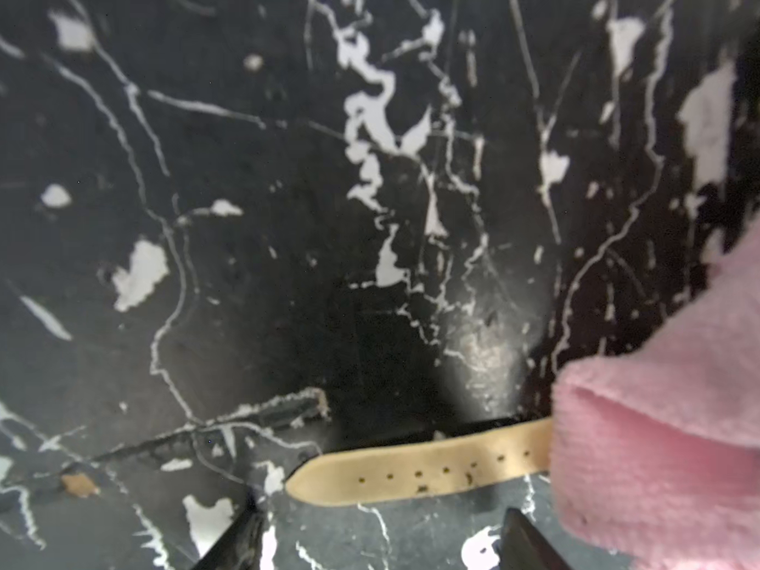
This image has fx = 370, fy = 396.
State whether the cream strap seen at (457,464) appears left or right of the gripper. Right
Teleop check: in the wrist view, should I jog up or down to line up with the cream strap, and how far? 18mm up
